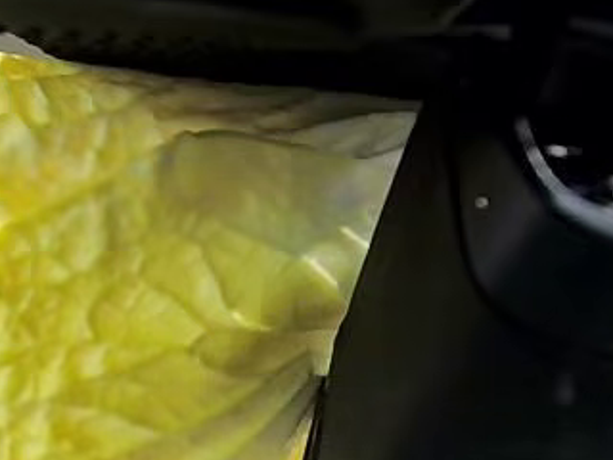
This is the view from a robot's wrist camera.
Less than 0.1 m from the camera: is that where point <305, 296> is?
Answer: Yes.
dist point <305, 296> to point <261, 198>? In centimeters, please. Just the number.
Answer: 1.6
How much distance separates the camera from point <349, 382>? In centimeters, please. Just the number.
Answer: 7.3
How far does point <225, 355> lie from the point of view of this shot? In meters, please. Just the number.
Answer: 0.088
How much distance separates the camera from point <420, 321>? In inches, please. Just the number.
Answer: 2.4
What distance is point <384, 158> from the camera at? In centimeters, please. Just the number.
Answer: 8.6
